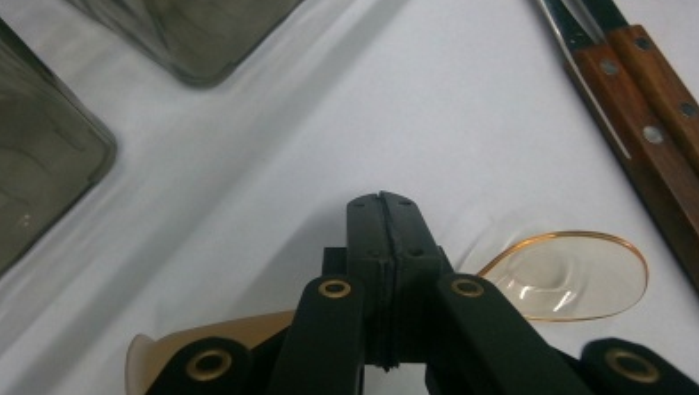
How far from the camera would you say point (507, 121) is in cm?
13.6

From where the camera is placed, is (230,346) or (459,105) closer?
(230,346)

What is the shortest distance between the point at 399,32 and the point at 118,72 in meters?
0.098

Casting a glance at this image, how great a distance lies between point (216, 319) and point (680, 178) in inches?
5.81

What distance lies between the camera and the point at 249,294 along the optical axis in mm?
109

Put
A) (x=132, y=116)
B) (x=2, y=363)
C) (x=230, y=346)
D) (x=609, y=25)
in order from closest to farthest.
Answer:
(x=230, y=346) → (x=2, y=363) → (x=132, y=116) → (x=609, y=25)

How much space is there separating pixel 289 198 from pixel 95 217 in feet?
0.185

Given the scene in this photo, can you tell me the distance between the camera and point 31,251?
0.105 metres

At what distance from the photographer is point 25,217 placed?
0.314 ft

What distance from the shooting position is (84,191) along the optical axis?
0.361 ft

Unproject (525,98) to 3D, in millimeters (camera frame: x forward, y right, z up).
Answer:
(140, 64, 36)

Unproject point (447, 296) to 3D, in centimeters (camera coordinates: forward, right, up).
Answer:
(6.7, 1.7, -1.7)

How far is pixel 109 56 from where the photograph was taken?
0.125 m

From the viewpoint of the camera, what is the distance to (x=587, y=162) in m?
0.135

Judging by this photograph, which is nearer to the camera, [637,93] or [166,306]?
[166,306]

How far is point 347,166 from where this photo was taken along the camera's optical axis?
124 mm

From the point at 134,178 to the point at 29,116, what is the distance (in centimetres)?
3.6
